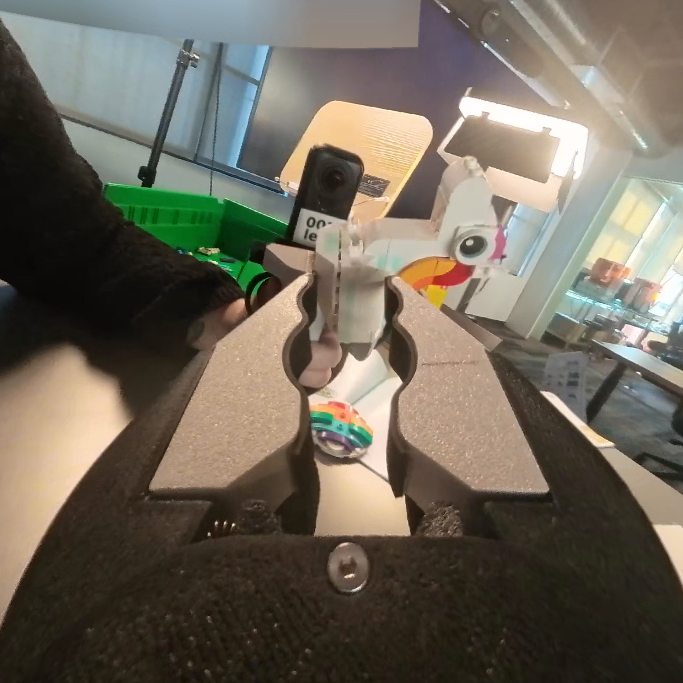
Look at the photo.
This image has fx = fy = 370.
**Question:** Relative to the camera, is point (667, 74) farther off than point (465, 328)? (yes/no)
**Answer:** Yes.

**Question:** Estimate the real-world distance between point (610, 8) and point (463, 467). Report lengths in millimetres.
**Answer:** 4430 mm.

**Question:** Give me the depth of point (610, 8). Report lengths in millimetres.
**Answer:** 2735 mm.

**Question:** What distance is point (354, 187) from the camera at in millimetres?
**Answer:** 283 mm.

**Question:** Which would the camera see as farther away: point (463, 467) or point (121, 394)?
**Answer:** Point (121, 394).

